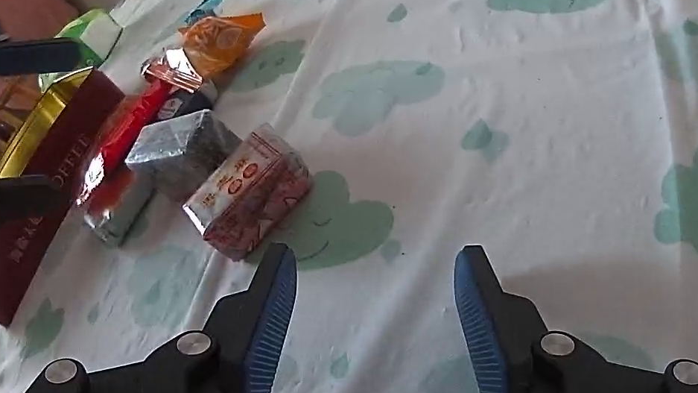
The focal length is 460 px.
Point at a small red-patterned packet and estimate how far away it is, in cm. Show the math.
Location: (264, 178)
Edges: (205, 240), (292, 149)
Size in the image = sqrt((292 - 205)**2 + (240 - 149)**2) = 126 px
True size ~ 4.9 cm
Distance from the camera = focal length * true size / size in the image = 460 * 4.9 / 126 = 17.9 cm
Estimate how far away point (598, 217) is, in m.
0.120
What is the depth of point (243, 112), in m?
0.256
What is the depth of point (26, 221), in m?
0.282
